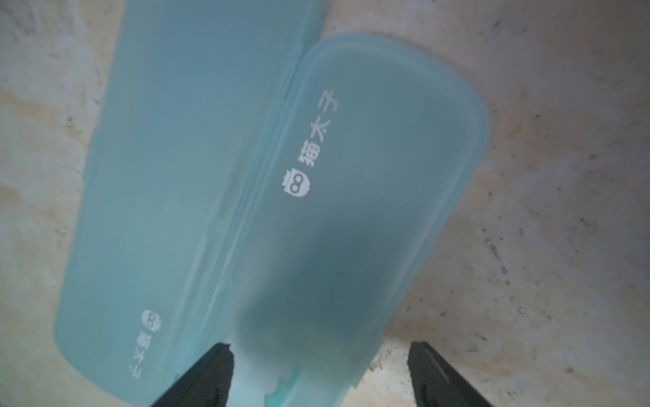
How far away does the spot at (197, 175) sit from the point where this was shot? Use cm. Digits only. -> 10.9
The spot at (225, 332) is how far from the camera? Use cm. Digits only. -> 11.6
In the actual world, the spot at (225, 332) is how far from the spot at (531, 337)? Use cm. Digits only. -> 14.2
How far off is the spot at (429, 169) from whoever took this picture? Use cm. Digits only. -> 9.8
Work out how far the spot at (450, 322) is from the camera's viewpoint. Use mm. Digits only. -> 105
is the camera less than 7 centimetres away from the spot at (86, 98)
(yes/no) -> no
